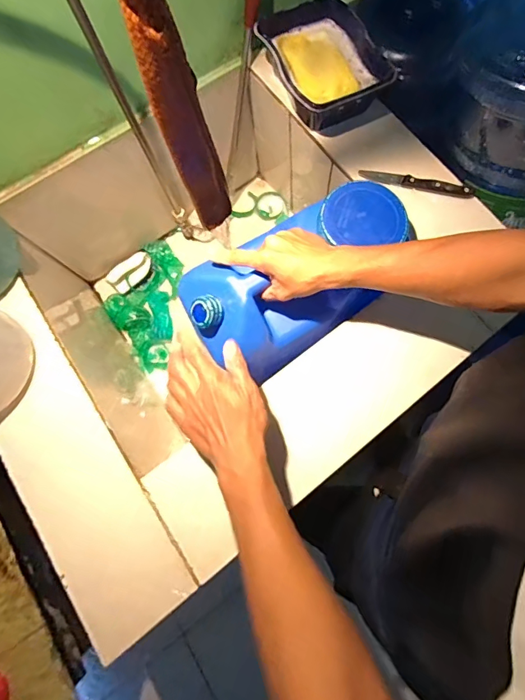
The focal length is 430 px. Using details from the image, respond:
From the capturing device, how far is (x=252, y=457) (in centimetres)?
45.6

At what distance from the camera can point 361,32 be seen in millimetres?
613

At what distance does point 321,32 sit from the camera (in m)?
0.633

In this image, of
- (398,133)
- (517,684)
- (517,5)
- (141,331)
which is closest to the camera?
(517,684)

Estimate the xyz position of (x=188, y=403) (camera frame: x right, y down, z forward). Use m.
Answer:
(-0.077, 0.050, 0.490)

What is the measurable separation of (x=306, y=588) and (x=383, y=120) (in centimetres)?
64.9

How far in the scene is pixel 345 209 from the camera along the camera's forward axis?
551 mm

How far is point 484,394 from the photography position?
380 mm

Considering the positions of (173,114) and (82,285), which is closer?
(173,114)

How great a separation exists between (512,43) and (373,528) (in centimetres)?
62.8

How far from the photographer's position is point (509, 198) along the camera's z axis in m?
0.615

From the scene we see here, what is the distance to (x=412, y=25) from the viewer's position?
65.7cm

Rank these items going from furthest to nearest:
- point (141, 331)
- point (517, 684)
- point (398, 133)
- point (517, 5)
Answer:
point (141, 331)
point (398, 133)
point (517, 5)
point (517, 684)

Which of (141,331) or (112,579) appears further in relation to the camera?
(141,331)

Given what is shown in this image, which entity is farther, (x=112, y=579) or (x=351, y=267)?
(x=112, y=579)

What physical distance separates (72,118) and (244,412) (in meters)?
0.527

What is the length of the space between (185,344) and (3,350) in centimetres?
24.4

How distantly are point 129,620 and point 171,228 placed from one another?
75.1 cm

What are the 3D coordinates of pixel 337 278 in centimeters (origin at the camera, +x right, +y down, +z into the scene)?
(8.7, -8.6, 48.7)

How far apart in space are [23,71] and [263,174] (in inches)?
22.74

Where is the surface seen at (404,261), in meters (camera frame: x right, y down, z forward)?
(0.154, -0.098, 0.448)

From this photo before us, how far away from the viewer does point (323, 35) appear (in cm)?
63.3

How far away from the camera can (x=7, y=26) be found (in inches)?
18.92
